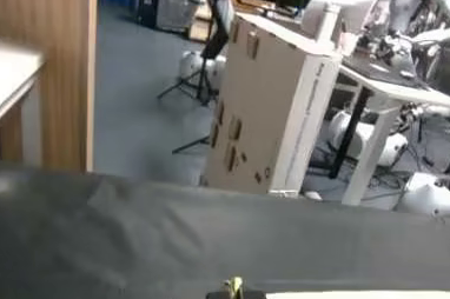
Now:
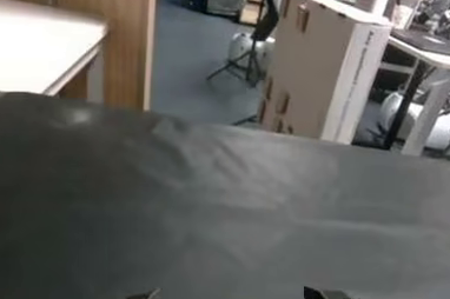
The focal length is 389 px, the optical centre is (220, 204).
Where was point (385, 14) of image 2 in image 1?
[332, 39]
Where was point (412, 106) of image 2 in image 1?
[360, 126]
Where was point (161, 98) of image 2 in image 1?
[109, 121]
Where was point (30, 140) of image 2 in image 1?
out of view
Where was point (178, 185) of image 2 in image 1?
[119, 278]
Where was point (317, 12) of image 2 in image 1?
[267, 40]
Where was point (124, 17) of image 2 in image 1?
[62, 44]
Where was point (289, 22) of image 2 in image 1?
[239, 48]
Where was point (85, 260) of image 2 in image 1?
out of view
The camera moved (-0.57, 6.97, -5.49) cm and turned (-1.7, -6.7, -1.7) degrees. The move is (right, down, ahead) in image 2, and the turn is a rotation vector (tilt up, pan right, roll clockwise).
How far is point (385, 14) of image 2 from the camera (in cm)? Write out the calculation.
In image 1: (332, 39)
Lens distortion: small
Corrected for the turn = (332, 39) rotated by (1.7, 6.7, 1.7) degrees = (391, 22)
Shift in y = 22 - 14 = 8 px, too small to triangulate
Depth ≈ 172.1 cm
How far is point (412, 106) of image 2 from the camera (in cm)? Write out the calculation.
In image 1: (360, 126)
Lens distortion: small
Corrected for the turn = (360, 126) rotated by (1.7, 6.7, 1.7) degrees = (418, 115)
Shift in y = 115 - 106 = 9 px, too small to triangulate
Depth ≈ 270.1 cm
